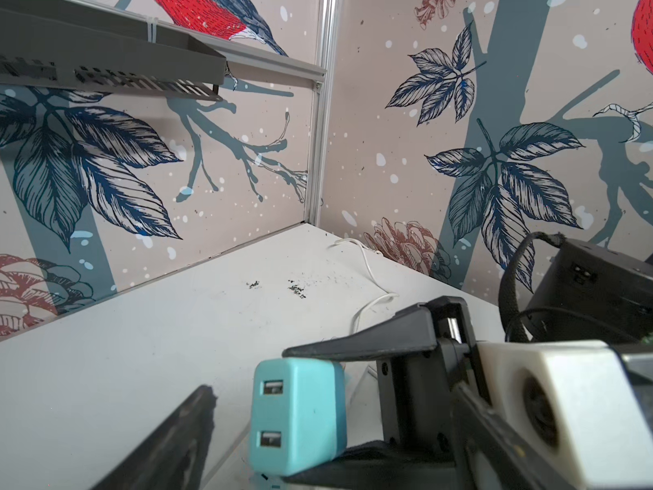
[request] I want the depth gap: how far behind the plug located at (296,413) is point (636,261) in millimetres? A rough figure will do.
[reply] ~48 mm
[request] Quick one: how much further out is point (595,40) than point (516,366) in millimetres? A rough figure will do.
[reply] ~330 mm
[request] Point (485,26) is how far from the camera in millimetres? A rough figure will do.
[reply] ~517 mm
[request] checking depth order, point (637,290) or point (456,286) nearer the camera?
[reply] point (637,290)
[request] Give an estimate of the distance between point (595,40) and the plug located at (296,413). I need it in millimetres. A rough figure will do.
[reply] ~675 mm
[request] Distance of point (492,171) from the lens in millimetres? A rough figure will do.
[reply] ~586 mm
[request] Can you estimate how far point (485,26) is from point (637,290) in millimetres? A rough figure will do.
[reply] ~581 mm
